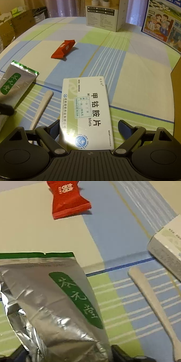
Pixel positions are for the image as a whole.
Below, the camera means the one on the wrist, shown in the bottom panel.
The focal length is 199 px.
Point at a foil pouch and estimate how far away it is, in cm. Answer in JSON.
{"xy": [53, 306], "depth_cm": 13.1}
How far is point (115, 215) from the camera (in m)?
0.233
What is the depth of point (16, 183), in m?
0.257
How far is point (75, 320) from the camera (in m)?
0.126
